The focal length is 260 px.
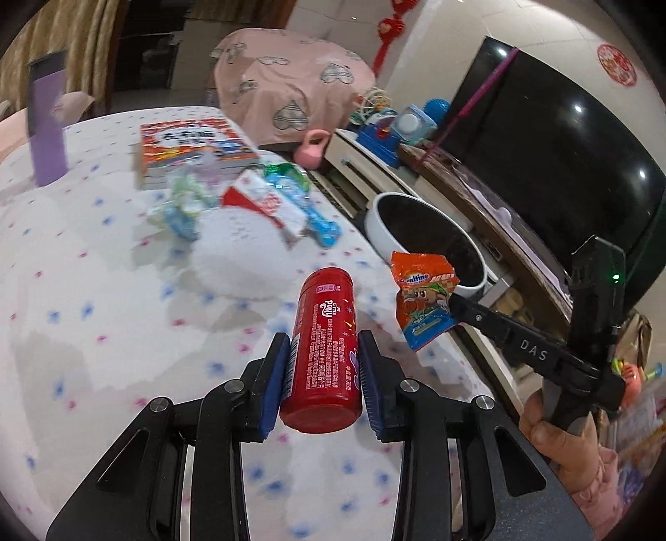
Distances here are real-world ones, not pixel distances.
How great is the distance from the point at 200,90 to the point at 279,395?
11.346ft

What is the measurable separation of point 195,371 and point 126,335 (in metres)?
0.061

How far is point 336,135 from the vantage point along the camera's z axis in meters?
1.310

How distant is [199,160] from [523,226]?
111.3 centimetres

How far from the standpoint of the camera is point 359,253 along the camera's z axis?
29.1 cm

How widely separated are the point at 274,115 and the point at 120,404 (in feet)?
4.678

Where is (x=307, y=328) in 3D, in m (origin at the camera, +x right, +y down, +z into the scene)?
(-0.005, 0.023, 0.106)

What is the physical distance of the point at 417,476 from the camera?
0.131 feet

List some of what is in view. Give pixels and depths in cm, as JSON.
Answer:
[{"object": "red cylindrical plastic candy tube", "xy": [323, 354], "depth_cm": 9.1}, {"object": "white cloth-covered table", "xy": [104, 325], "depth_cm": 14.1}]

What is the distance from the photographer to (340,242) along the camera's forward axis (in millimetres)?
295

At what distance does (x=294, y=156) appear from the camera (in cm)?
148.2

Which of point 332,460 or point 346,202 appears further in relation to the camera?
point 346,202

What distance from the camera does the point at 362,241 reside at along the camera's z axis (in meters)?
0.304

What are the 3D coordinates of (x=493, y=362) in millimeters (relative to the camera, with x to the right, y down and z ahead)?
(691, 355, 801)

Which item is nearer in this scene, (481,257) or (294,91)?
(481,257)

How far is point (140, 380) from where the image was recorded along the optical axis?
13.0 centimetres

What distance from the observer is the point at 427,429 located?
0.053 meters

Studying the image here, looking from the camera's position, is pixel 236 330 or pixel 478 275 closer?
pixel 236 330
